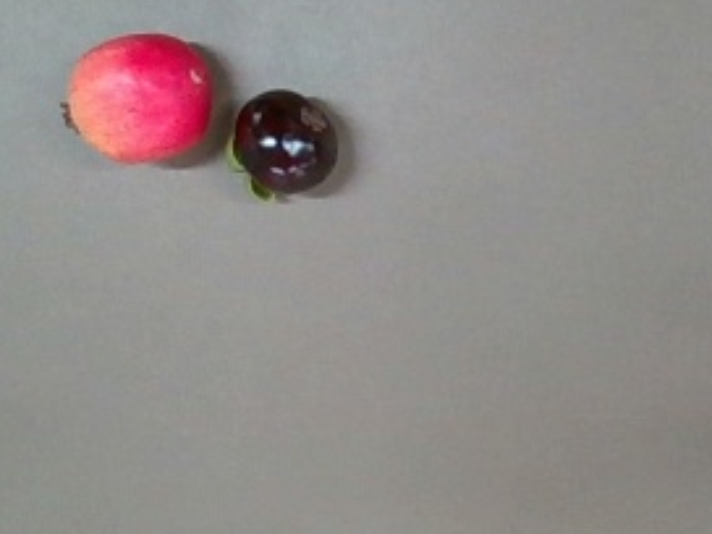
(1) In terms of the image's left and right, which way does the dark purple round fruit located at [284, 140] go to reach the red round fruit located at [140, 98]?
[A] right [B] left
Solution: B
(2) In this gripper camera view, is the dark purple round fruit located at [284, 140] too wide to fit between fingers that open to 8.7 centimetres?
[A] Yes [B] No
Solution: B
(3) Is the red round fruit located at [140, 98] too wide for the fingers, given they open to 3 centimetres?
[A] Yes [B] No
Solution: A
